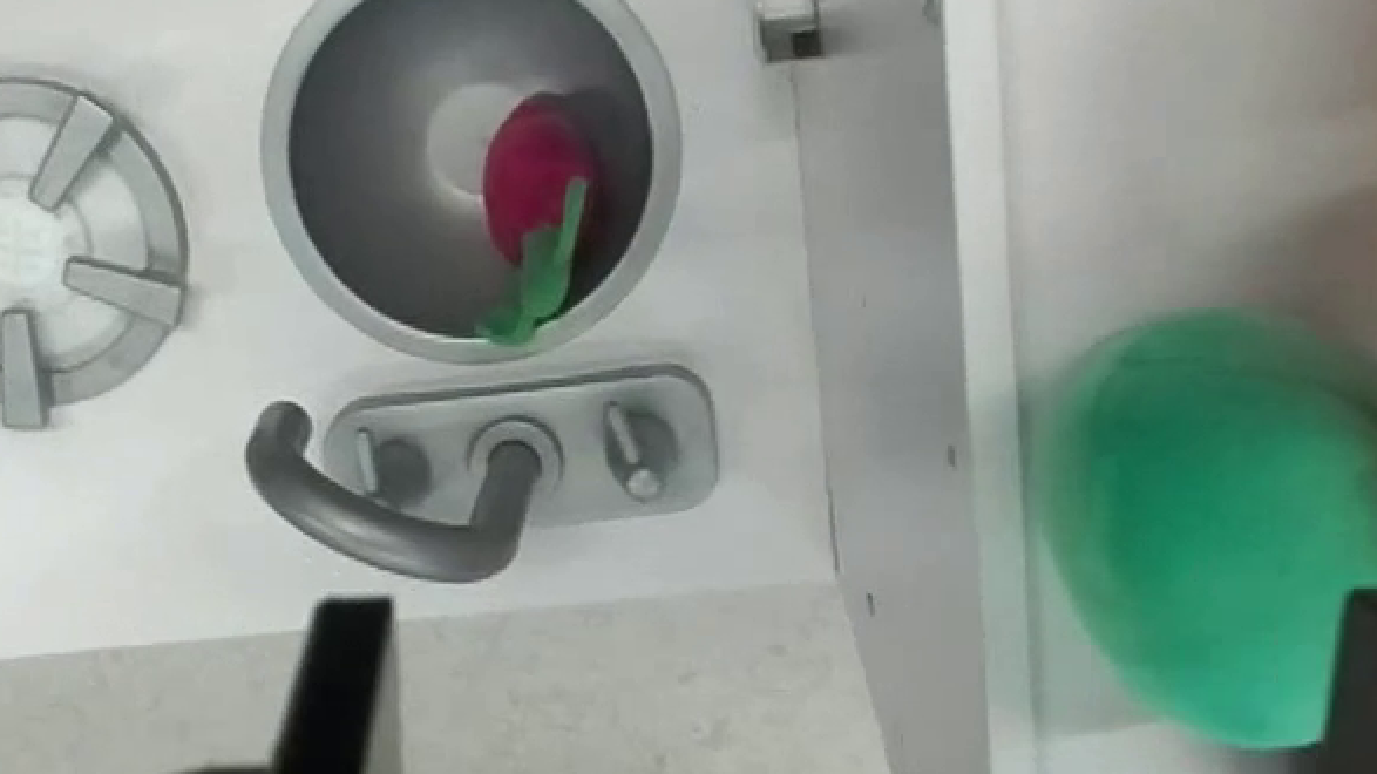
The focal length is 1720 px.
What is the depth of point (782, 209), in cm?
66.6
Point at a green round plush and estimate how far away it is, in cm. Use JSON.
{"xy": [1228, 449], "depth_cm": 24.4}
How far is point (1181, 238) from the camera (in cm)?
28.7
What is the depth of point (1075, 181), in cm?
28.5
